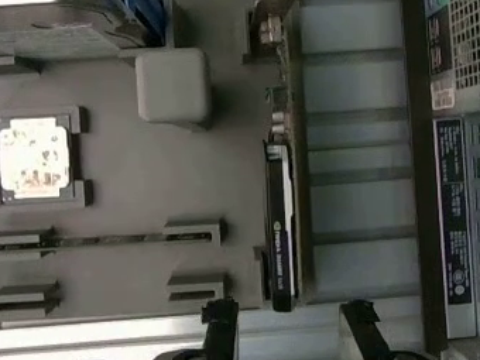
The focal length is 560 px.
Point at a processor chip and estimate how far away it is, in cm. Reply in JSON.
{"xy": [34, 154], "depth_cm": 34.6}
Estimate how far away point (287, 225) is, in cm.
29.0
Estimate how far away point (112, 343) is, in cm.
37.1
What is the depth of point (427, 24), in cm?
35.1
